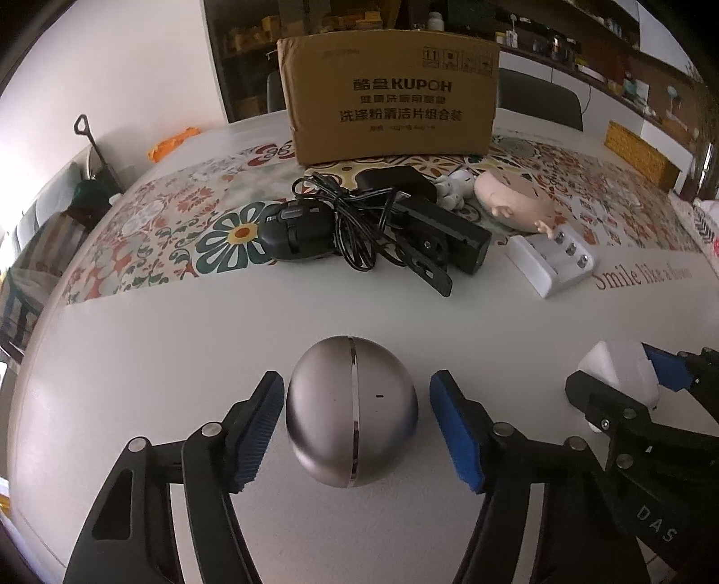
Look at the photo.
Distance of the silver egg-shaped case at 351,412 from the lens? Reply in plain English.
From the viewpoint of this photo, the silver egg-shaped case at 351,412 is 9.1 cm away.
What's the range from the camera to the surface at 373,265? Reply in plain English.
The z-distance from the camera to the surface at 373,265 is 17.1 cm.
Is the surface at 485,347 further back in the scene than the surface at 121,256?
No
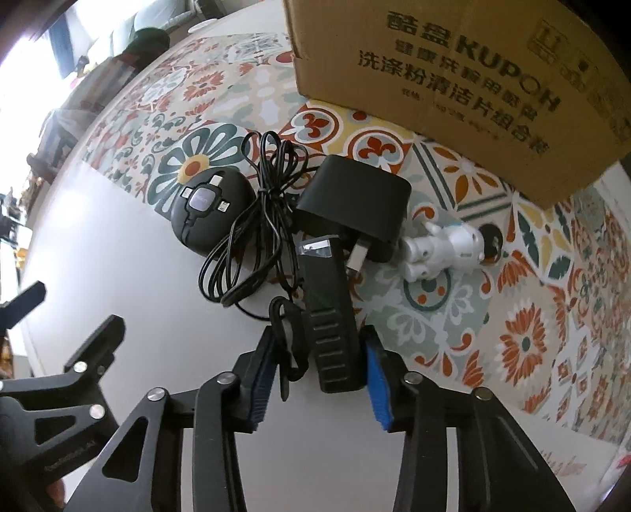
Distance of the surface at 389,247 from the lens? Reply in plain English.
From the viewpoint of this photo, the surface at 389,247 is 11.2 cm away.
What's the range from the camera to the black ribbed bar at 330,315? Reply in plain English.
The z-distance from the camera to the black ribbed bar at 330,315 is 10.4 cm.
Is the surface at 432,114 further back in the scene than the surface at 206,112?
No
